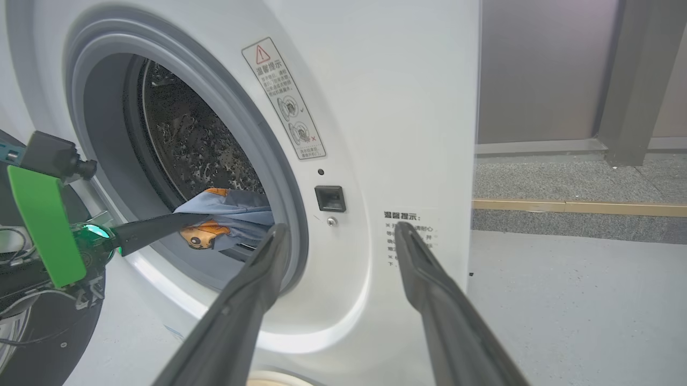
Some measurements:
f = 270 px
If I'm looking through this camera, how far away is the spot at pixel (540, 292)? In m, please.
Around 0.632m.
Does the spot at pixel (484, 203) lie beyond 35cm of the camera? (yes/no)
Yes.
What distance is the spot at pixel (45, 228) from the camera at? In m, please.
Roughly 0.161m.
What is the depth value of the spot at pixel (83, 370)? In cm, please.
It's 68.1cm away.
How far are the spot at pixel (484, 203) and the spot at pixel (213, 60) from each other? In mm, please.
Close to 826mm.
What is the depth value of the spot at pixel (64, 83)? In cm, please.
Estimated at 28.8cm.
